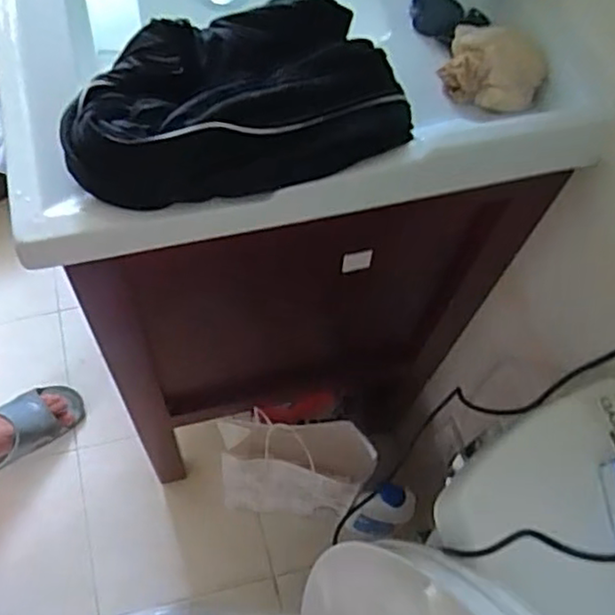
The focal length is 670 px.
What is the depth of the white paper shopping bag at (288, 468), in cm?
106.8
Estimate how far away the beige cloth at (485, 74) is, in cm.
54.9
